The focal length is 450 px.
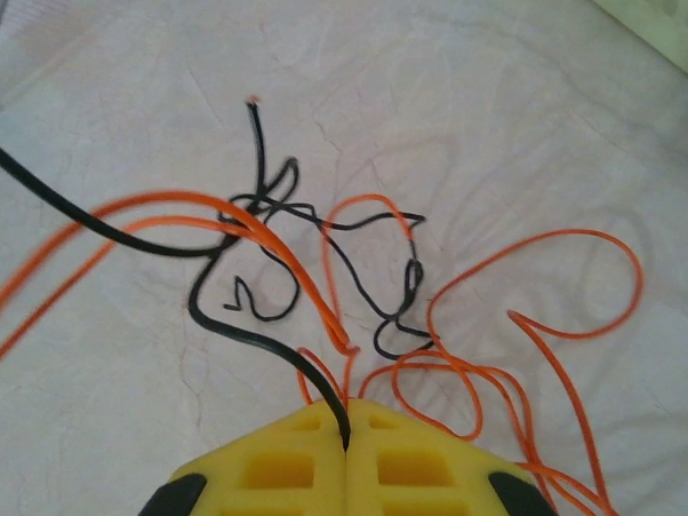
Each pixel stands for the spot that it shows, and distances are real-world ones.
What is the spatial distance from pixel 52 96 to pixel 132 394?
23.0 cm

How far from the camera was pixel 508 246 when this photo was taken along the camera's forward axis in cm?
17.8

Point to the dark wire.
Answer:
(252,335)

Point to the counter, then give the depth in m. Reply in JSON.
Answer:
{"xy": [527, 105], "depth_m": 0.214}

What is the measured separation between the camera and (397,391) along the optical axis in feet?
0.512

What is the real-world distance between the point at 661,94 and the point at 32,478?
30.4 cm

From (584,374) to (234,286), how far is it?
135mm

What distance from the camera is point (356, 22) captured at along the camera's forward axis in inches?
10.85

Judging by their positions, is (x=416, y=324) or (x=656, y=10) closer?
(x=416, y=324)

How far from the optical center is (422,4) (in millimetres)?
273

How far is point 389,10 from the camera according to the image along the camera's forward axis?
0.275 metres

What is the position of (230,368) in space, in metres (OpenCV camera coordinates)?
(-0.044, 0.042, 0.171)

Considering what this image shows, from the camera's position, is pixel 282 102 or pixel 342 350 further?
pixel 282 102

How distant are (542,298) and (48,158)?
0.275 m

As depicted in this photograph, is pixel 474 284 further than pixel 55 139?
No

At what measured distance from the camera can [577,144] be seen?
0.647 ft

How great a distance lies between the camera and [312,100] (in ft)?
0.803

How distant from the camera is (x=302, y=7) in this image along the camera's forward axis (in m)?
0.295

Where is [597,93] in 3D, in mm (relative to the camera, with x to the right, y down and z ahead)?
(119, -77, 210)
